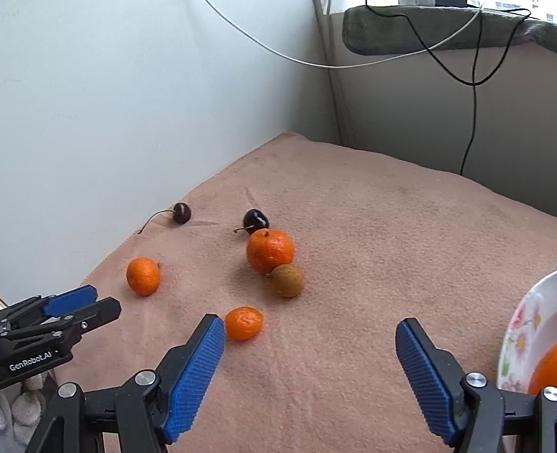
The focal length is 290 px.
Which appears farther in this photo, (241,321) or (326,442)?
(241,321)

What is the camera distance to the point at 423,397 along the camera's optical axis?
0.232 ft

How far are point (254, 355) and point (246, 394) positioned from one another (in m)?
0.029

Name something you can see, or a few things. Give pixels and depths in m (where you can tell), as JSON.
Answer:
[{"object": "floral plate", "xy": [536, 306], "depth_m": 0.125}, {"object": "window ledge", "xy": [470, 33]}]

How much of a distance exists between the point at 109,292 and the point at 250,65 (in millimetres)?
350

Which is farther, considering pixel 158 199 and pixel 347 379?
pixel 158 199

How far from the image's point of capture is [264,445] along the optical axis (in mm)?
139

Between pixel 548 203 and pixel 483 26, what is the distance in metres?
0.268

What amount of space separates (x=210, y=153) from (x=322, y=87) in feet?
0.825

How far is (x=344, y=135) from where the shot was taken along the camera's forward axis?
1.811 ft

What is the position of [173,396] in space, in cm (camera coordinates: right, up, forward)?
(-3.0, -4.6, 6.7)

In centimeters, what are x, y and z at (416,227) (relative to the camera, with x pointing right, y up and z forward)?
(12.4, 0.1, 24.0)

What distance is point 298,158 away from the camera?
0.390 m

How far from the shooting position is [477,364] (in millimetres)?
137

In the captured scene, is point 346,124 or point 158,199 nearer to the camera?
point 158,199

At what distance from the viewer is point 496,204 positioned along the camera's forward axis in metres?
0.231

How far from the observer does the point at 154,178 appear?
34.0 cm

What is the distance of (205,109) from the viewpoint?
1.166 feet
